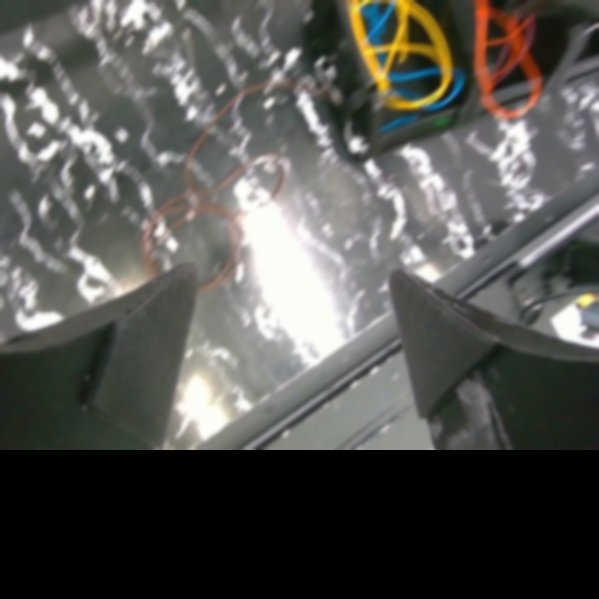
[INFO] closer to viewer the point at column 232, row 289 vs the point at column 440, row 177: The point at column 232, row 289
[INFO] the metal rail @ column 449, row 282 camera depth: 42.4 cm
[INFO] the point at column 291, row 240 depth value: 37.4 cm
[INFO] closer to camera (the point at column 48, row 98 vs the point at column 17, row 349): The point at column 17, row 349
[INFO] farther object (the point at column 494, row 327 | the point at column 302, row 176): The point at column 302, row 176
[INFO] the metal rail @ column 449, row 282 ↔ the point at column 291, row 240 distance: 19.7 cm
